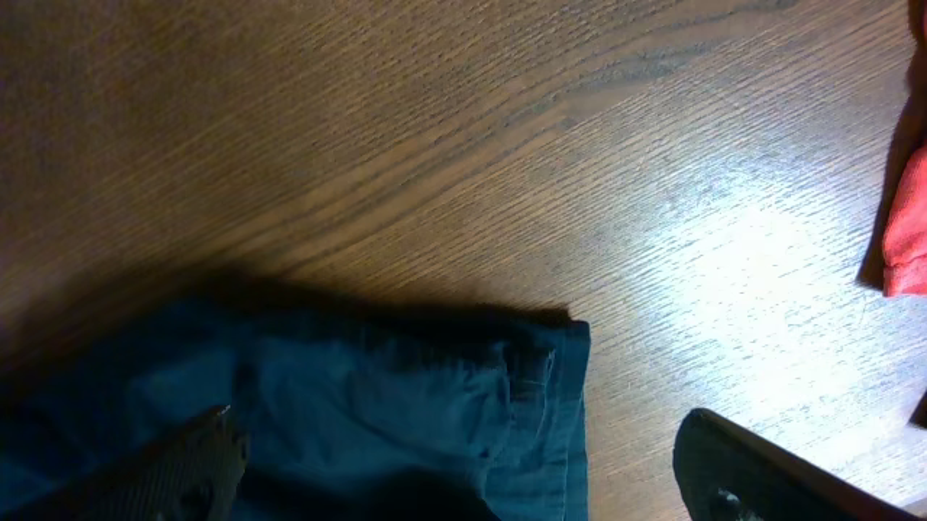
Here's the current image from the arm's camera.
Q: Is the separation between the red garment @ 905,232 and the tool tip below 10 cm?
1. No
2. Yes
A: 1
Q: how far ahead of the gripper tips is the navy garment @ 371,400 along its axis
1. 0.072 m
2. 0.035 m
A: 1
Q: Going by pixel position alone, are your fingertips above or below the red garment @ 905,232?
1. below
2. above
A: 1
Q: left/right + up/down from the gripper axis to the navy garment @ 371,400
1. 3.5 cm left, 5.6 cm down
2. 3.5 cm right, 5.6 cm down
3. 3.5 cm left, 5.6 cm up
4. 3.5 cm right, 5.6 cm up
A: 1
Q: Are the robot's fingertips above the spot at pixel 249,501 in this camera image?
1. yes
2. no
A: 1
